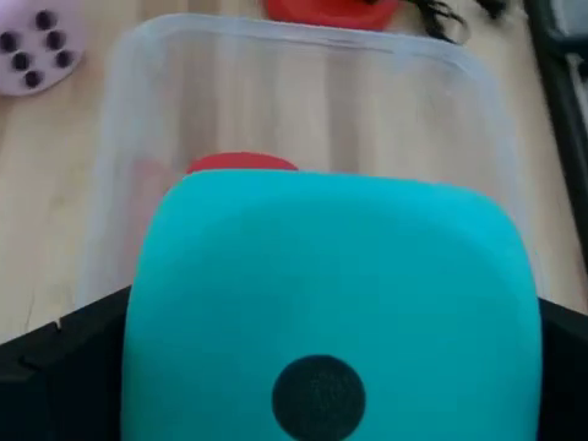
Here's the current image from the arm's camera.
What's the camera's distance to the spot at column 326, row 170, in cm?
Its depth is about 35.3 cm.

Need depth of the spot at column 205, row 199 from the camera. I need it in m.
0.074 m or so.

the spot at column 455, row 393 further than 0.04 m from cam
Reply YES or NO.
YES

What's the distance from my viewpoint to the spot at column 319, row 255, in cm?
I'd estimate 7.0 cm.

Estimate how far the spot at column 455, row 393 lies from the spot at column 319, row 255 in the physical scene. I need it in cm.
I'd say 3.4 cm.

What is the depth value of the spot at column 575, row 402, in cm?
Roughly 7.3 cm.

